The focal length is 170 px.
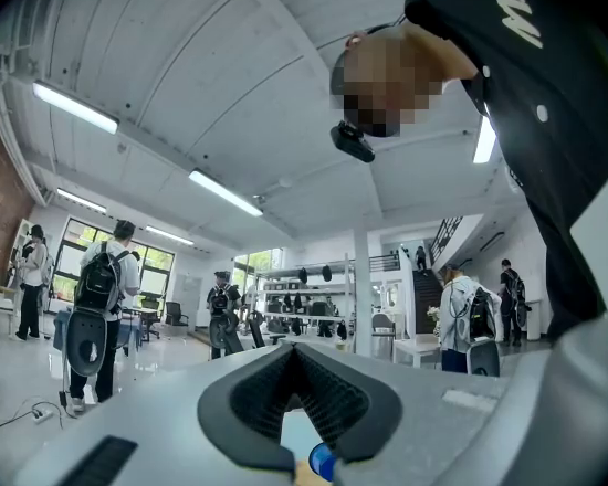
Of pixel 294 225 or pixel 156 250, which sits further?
pixel 156 250

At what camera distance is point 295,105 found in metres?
1.446

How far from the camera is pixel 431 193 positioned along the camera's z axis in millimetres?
2462

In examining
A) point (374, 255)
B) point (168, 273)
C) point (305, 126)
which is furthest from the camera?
point (374, 255)

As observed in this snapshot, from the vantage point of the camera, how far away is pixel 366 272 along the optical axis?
2906 mm

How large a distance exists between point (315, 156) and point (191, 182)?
6.669ft

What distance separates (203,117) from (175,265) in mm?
4735

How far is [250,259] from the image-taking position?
6.182 m

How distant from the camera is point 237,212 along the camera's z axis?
329.0 cm

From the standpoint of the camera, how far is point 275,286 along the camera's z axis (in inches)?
134.49

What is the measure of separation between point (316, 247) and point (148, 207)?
6.248 metres

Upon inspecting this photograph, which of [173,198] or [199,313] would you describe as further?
[199,313]

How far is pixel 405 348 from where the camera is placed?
1.468 meters

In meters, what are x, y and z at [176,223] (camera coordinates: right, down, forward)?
(-2.979, -0.512, 3.340)

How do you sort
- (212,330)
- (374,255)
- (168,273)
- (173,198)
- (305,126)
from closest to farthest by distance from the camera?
(305,126), (212,330), (173,198), (168,273), (374,255)

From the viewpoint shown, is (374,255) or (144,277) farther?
(374,255)

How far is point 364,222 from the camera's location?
322.0cm

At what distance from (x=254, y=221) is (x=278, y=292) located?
1635mm

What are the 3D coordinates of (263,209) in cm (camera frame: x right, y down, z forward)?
(-78.0, -66.5, 318.9)

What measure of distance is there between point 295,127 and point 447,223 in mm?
5805

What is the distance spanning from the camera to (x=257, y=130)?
170.1 cm

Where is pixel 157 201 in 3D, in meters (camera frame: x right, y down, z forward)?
(-2.977, -0.922, 2.728)

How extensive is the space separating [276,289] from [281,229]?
1298mm
